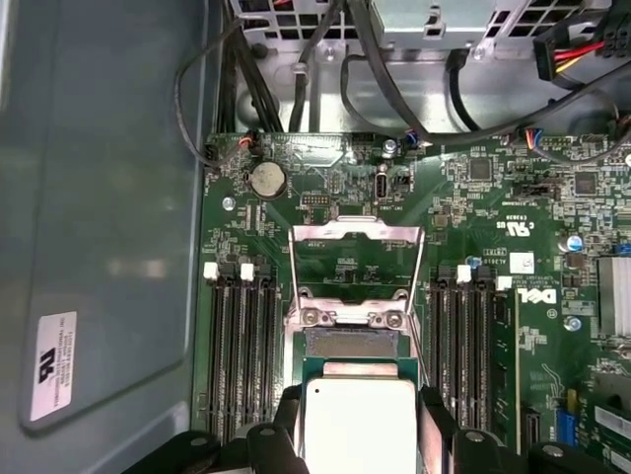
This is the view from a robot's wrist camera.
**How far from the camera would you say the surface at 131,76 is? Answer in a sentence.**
The depth of the surface at 131,76 is 6.1 in.

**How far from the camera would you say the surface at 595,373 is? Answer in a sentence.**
The depth of the surface at 595,373 is 7.5 in.

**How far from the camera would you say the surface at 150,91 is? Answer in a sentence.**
The depth of the surface at 150,91 is 6.8 in.

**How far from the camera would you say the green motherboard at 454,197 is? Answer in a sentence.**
The depth of the green motherboard at 454,197 is 8.8 in.

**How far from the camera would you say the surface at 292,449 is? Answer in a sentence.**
The depth of the surface at 292,449 is 3.8 in.

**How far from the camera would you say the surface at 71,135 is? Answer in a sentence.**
The depth of the surface at 71,135 is 4.6 in.

